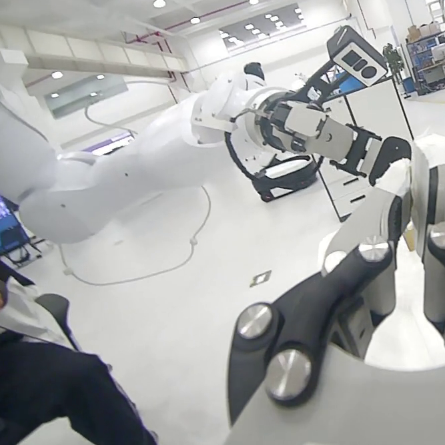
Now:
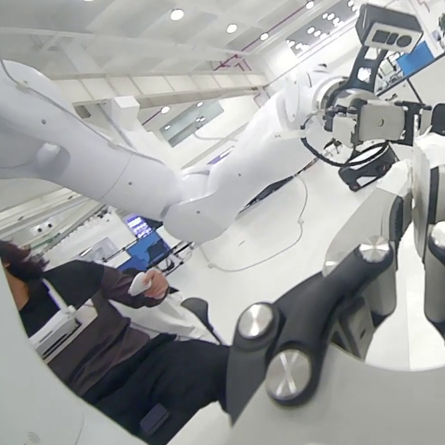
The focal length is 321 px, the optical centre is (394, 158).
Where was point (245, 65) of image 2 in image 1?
[166, 45]
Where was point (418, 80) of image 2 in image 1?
[355, 100]
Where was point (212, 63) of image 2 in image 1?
[127, 35]
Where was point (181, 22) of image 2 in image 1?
out of view
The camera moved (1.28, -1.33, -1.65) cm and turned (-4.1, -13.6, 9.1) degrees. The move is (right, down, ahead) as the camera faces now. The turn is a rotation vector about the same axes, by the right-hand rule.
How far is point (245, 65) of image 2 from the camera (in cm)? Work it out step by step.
In image 1: (166, 45)
Lens distortion: too large to triangulate
Depth: about 629.2 cm
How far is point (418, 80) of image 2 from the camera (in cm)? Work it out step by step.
In image 1: (355, 100)
Lens distortion: small
Without the rotation = (355, 100) rotated by (4.1, 13.6, -9.1) degrees = (421, 77)
Shift in x = 421 - 418 = 3 px, too small to triangulate
Depth: about 215.7 cm
